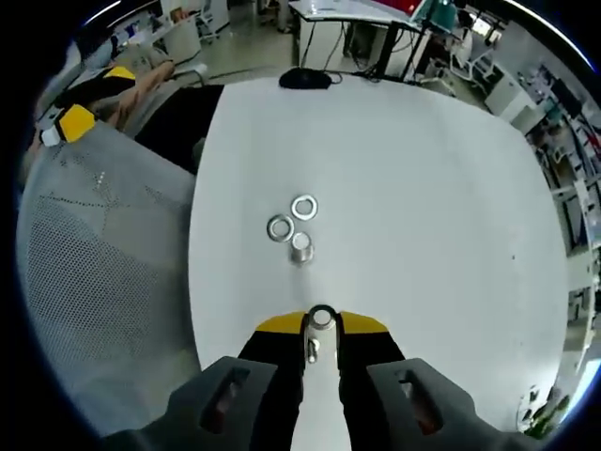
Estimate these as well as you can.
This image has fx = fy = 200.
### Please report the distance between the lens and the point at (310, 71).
13.4 inches

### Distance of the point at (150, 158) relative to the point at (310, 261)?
10.7 inches

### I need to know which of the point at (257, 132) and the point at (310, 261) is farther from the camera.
the point at (257, 132)

